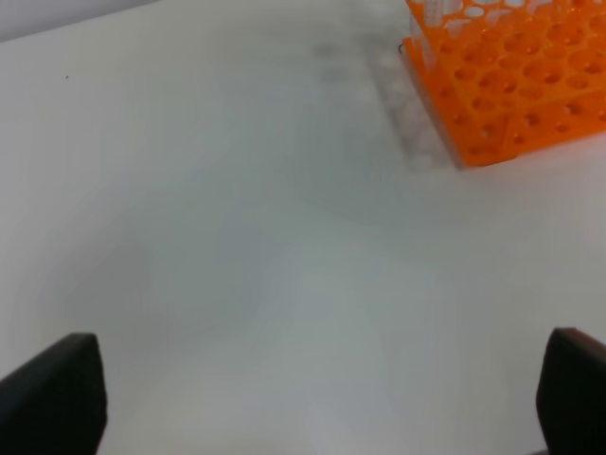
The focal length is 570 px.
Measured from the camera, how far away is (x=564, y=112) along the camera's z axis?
1.435 feet

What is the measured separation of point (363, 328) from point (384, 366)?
0.03m

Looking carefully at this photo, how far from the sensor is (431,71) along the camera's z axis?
0.48 meters

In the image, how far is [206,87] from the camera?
0.54 m

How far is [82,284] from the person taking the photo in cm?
41.1

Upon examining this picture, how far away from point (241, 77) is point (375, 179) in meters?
0.18

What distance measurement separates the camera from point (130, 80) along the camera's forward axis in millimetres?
555

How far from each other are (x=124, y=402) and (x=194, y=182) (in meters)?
0.18

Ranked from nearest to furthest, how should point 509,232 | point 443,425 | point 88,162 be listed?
point 443,425
point 509,232
point 88,162

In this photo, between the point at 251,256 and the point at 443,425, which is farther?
the point at 251,256

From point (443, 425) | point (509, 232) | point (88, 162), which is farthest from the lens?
point (88, 162)

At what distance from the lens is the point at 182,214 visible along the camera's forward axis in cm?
44.1

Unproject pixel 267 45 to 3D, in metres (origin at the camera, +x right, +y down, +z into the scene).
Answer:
(-0.034, -0.176, 0.567)

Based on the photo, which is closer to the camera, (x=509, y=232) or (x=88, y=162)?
(x=509, y=232)

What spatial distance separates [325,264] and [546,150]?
7.67 inches

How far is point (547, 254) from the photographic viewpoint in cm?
38.4

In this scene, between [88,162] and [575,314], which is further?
[88,162]

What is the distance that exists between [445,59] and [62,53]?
0.39 m

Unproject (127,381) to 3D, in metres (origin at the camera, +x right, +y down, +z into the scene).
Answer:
(-0.109, 0.097, 0.360)

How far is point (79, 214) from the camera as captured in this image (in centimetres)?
45.3

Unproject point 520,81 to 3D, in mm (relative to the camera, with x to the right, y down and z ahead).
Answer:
(160, -105, 427)

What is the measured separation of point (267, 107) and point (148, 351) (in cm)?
24.0

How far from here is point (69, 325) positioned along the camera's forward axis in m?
0.39
